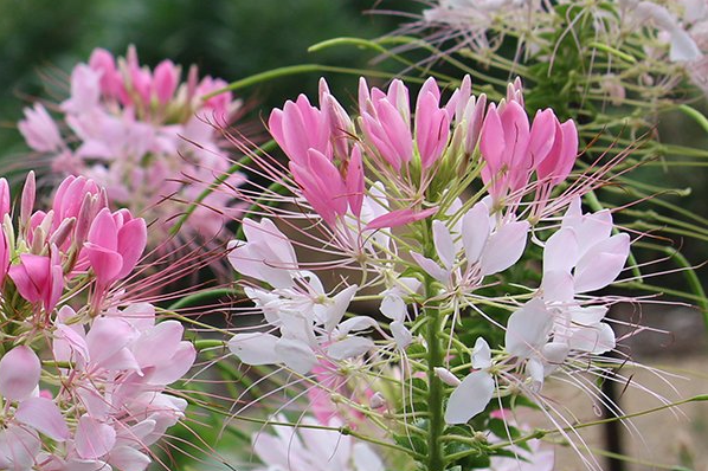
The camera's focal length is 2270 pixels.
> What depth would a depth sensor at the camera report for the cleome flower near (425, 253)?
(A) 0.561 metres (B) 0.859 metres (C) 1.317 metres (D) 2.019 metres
(B) 0.859 metres
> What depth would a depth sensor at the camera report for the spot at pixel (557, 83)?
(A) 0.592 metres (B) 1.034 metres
(B) 1.034 metres
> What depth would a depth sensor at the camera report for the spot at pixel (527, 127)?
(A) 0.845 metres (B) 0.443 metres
(A) 0.845 metres
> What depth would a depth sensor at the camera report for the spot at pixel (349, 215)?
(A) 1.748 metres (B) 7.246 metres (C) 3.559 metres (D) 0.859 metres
(D) 0.859 metres
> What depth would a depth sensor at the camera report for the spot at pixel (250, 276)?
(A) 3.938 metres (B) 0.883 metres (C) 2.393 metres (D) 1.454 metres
(B) 0.883 metres
